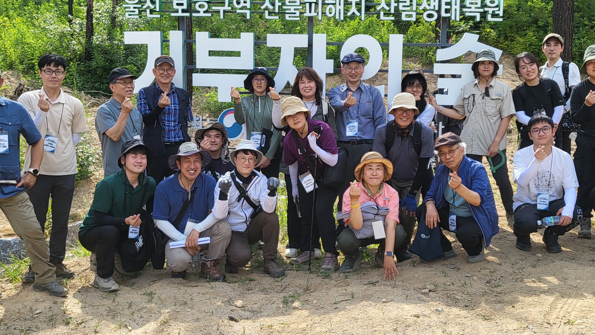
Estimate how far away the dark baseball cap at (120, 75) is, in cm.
535.0
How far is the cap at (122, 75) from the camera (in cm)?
535.0
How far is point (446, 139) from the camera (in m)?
4.987
